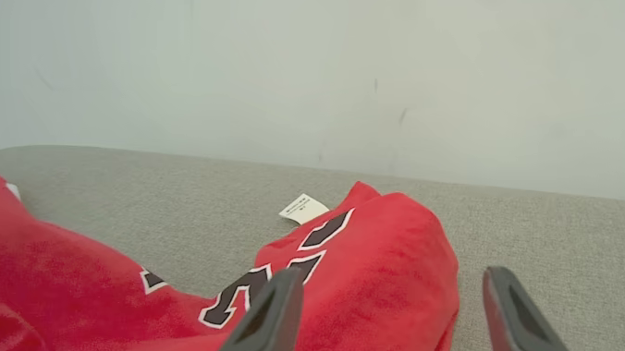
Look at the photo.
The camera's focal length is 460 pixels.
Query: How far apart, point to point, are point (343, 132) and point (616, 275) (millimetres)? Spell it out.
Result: Three hundred ninety-four millimetres
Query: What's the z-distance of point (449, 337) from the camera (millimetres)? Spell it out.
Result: Two hundred three millimetres
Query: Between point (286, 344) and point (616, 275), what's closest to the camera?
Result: Point (286, 344)
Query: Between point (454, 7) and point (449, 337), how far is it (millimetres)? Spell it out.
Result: Three hundred sixty-eight millimetres
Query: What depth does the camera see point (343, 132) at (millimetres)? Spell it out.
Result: Five hundred eighty-four millimetres
